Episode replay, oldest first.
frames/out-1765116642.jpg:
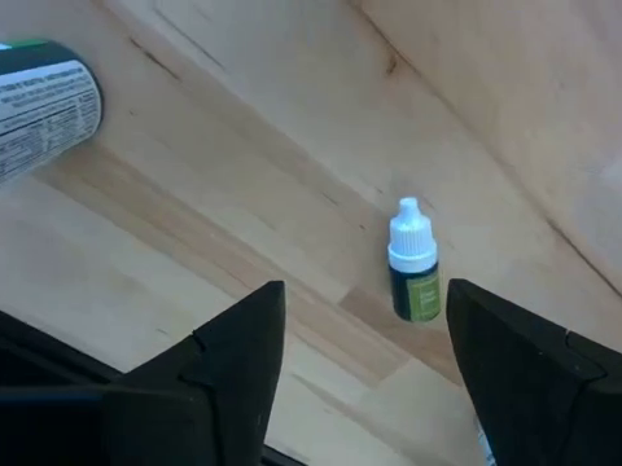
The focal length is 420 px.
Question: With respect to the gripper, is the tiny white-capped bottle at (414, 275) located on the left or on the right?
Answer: right

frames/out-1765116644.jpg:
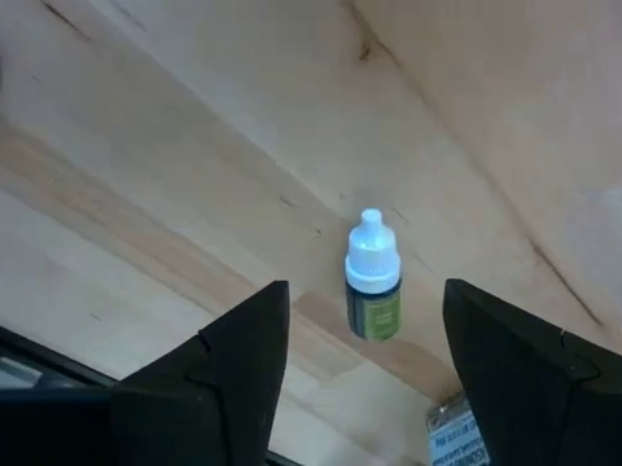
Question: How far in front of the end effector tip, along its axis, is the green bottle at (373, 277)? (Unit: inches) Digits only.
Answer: 0.9

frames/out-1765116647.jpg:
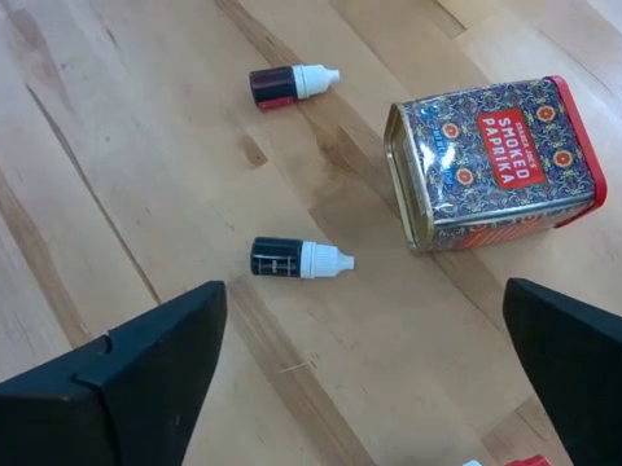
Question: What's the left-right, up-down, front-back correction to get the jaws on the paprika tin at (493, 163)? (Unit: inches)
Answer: right by 2.3, up by 0.8 and forward by 3.4

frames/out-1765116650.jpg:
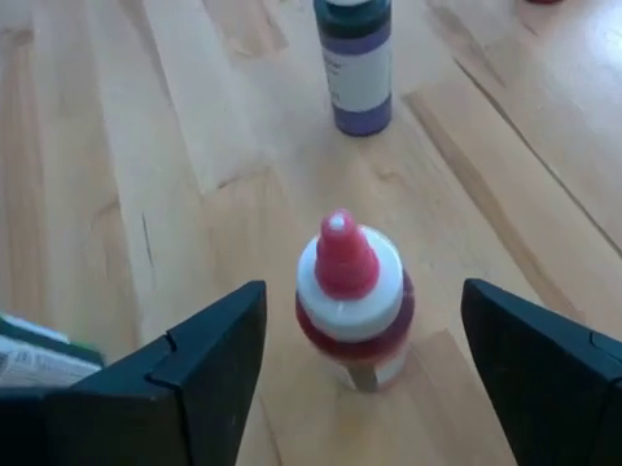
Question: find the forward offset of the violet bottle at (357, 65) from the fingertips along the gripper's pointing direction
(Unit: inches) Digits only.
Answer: 4.7

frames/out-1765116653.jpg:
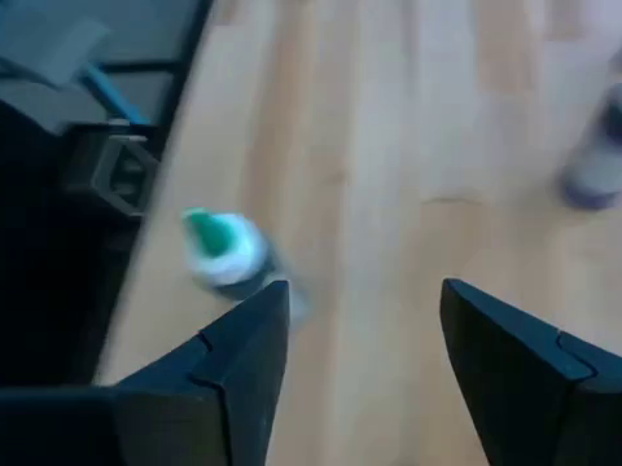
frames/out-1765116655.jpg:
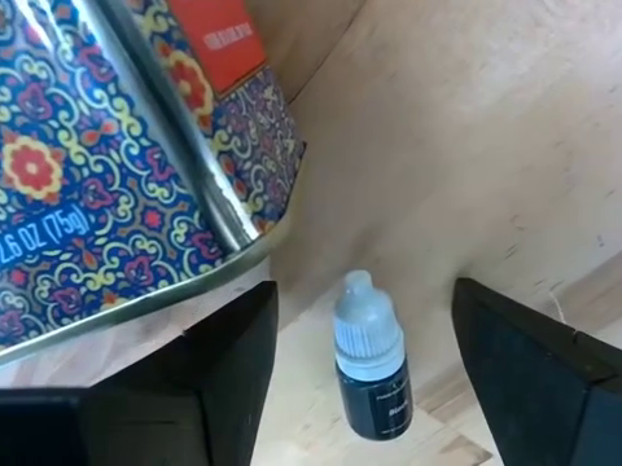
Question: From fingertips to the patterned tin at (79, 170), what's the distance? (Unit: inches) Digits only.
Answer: 3.0

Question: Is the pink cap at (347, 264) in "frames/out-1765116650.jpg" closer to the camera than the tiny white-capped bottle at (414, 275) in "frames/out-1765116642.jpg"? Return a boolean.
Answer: True

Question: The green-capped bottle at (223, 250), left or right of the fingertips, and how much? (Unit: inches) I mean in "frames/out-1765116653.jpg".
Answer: left by 2.2

